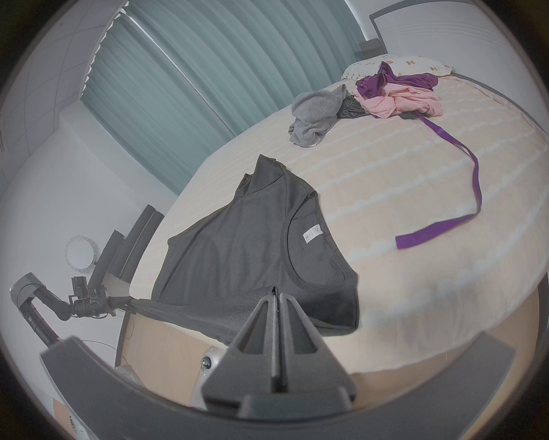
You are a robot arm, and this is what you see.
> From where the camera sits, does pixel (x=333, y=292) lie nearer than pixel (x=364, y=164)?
yep
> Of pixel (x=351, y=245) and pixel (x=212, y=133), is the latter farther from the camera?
yep
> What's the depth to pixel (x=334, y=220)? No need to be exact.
Close to 22 centimetres.
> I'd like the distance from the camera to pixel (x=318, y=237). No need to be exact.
22 centimetres from the camera.
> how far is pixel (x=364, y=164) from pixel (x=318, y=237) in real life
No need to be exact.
Around 18 centimetres, point to point.
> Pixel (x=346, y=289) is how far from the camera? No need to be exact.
15 centimetres or so.
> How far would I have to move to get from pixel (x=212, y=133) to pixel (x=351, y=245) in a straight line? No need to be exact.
Best guess: 196 centimetres.
